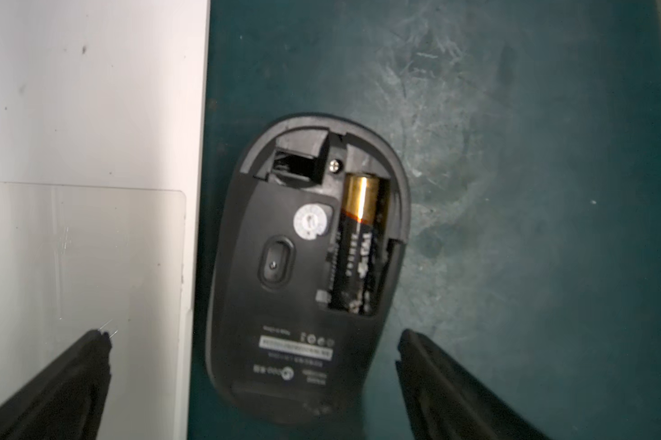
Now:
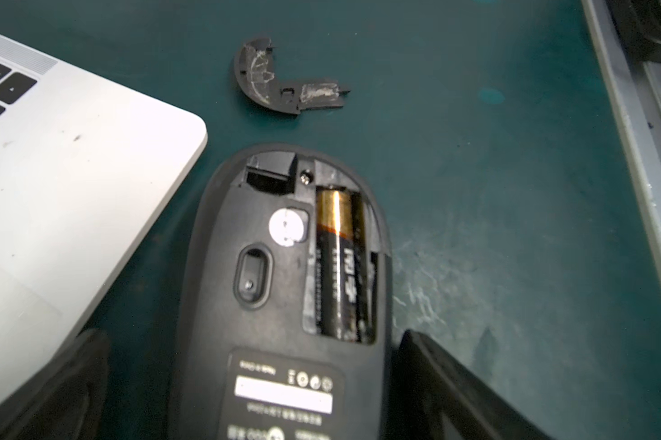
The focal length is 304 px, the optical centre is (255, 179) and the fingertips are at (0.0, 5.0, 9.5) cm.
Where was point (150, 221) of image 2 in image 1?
[203, 93]
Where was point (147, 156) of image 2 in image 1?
[163, 34]
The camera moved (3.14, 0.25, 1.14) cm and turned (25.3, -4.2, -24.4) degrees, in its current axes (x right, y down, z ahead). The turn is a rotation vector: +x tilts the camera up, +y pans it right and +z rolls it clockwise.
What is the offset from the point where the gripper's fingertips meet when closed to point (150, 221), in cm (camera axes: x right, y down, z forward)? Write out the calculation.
In image 1: (203, 93)
Lens distortion: small
Corrected for the turn = (203, 93) rotated by (-25.3, 4.2, 24.4) degrees = (237, 218)
Disparity in x = 237 - 150 = 87 px
Pixels from centre = 237 - 255 = -18 px
Depth = (focal length * move right - pixels from centre * move ahead) / disparity = (304 * 3.14 - (-18) * 1.14) / 87 = (954.56 - (-20.52)) / 87 = 975.08 / 87 = 11.2 cm
Right of the camera = (x - centre x) * depth / focal length = (150 - 255) * 11.2 / 304 = -3.9 cm
Down from the camera = (y - centre y) * depth / focal length = (221 - 179) * 11.2 / 304 = 1.5 cm
Offset = (right, down, depth) - fingertips = (-3.9, 1.5, 11.2) - (0.0, 5.0, 9.5) = (-3.9, -3.5, 1.7) cm
Would closing now pinch that exact spot? no
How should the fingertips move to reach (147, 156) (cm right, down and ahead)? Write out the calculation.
In image 1: (163, 34)
Lens distortion: small
Corrected for the turn = (163, 34) rotated by (-25.3, 4.2, 24.4) degrees = (228, 158)
Disparity in x = 228 - 147 = 81 px
Pixels from centre = 228 - 255 = -27 px
Depth = (focal length * move right - pixels from centre * move ahead) / disparity = (304 * 3.14 - (-27) * 1.14) / 81 = (954.56 - (-30.78)) / 81 = 985.34 / 81 = 12.2 cm
Right of the camera = (x - centre x) * depth / focal length = (147 - 255) * 12.2 / 304 = -4.3 cm
Down from the camera = (y - centre y) * depth / focal length = (156 - 179) * 12.2 / 304 = -0.9 cm
Offset = (right, down, depth) - fingertips = (-4.3, -0.9, 12.2) - (0.0, 5.0, 9.5) = (-4.3, -5.9, 2.7) cm
Would closing now pinch that exact spot? no
